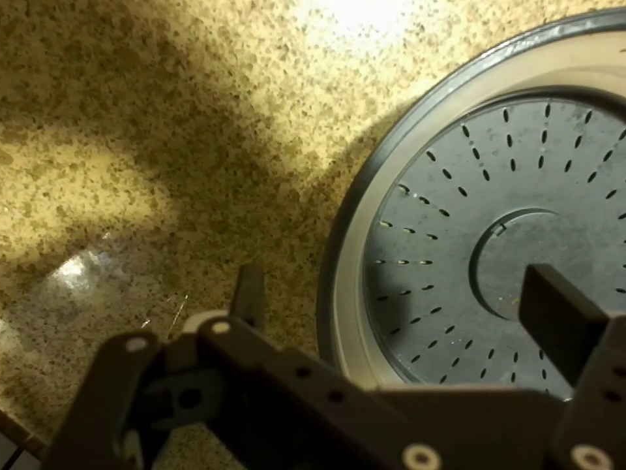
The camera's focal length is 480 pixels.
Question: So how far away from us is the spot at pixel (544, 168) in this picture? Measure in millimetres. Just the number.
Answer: 289

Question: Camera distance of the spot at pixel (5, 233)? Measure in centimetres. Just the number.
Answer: 28.6

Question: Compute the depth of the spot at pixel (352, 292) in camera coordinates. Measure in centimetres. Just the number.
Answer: 25.2

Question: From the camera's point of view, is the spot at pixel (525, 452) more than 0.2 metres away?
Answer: no

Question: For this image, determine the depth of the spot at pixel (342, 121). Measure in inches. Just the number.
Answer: 11.1

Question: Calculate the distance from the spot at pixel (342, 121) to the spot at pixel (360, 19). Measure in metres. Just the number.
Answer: 0.056

